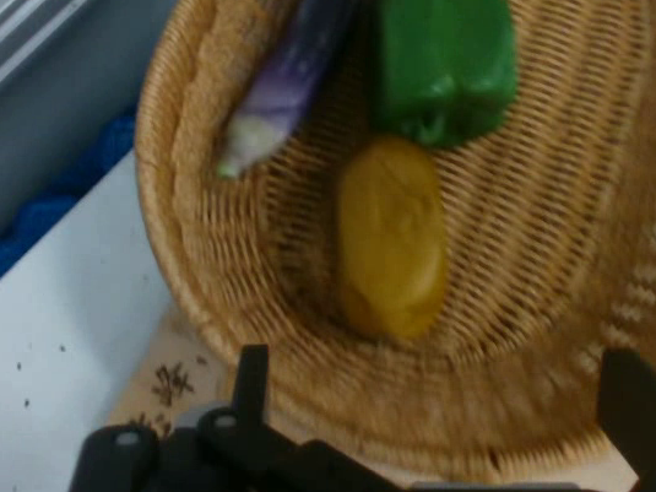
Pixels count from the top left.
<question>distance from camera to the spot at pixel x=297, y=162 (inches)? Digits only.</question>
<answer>14.6</answer>
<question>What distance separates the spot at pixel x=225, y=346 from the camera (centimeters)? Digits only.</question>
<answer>28.4</answer>
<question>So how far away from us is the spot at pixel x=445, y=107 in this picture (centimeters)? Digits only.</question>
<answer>32.9</answer>
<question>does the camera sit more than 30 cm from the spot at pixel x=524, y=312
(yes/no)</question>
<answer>Yes.</answer>
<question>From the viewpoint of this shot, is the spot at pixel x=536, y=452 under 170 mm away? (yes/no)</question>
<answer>No.</answer>
